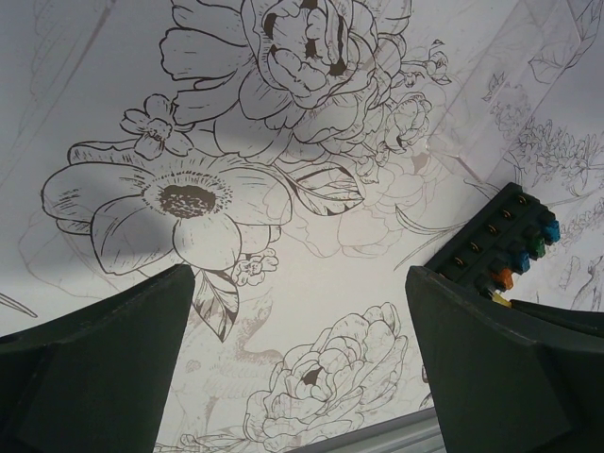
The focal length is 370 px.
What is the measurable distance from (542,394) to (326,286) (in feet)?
0.500

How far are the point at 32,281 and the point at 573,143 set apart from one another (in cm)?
35.0

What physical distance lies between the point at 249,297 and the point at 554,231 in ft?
0.682

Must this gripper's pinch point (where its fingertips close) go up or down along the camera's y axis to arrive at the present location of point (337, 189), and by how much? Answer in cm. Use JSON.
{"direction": "up", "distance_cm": 3.8}

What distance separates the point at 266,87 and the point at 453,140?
0.122 meters

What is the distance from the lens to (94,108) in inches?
4.90

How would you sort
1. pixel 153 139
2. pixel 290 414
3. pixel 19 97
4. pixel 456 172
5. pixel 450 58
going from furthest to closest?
pixel 290 414 → pixel 456 172 → pixel 450 58 → pixel 153 139 → pixel 19 97

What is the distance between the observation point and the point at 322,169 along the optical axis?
0.180 metres

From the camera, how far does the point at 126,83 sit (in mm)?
126

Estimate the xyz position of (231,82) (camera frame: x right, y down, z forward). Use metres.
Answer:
(-0.027, -0.056, 0.142)

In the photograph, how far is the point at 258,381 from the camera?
0.223 meters

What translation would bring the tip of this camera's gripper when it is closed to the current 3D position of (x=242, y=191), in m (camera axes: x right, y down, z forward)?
(-0.021, -0.034, 0.014)

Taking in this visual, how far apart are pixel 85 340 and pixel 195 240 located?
0.290 ft

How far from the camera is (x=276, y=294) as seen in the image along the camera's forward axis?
20.0cm

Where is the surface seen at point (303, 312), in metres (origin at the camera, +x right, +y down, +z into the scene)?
(0.001, 0.050, 0.216)

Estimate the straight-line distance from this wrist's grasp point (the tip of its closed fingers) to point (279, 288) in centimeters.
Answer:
5.2

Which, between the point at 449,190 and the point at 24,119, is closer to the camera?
the point at 24,119

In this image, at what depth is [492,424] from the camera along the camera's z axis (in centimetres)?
8.4

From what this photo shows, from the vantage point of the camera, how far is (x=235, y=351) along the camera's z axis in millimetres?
204

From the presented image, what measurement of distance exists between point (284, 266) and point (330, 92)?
8.9cm

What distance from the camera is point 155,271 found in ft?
0.526

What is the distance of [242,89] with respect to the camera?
145 millimetres

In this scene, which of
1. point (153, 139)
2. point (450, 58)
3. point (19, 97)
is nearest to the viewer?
point (19, 97)

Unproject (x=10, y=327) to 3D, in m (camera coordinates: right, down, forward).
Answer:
(-0.113, 0.038, 0.141)

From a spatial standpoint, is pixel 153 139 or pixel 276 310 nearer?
pixel 153 139

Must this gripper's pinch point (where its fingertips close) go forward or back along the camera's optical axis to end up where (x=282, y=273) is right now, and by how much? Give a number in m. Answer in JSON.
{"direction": "forward", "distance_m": 0.046}

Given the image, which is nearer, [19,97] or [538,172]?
[19,97]
